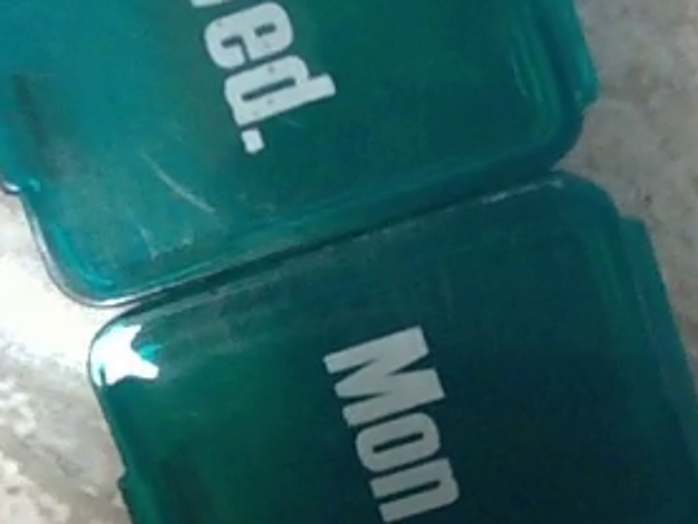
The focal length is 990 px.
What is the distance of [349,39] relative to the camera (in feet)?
0.23

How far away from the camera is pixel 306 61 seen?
0.07 metres

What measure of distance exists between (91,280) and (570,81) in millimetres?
38

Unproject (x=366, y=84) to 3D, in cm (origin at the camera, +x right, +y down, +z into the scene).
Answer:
(0.1, -1.3, 7.0)

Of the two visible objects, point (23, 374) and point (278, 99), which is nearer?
point (278, 99)

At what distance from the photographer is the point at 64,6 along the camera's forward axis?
0.241ft

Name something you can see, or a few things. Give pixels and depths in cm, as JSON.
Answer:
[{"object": "teal containers", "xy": [391, 442], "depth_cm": 7.2}]

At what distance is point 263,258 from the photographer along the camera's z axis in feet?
0.24

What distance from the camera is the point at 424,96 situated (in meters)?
0.07

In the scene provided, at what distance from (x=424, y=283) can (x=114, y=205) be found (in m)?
0.02

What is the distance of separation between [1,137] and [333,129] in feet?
0.08

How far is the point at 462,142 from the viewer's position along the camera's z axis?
7.0 centimetres

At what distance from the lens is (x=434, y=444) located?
0.07 m

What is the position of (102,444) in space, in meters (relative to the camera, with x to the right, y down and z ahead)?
(-0.023, 0.017, 0.099)

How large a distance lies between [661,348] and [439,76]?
0.03 metres

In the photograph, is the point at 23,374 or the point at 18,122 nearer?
the point at 18,122

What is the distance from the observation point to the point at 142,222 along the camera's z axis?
0.07 meters
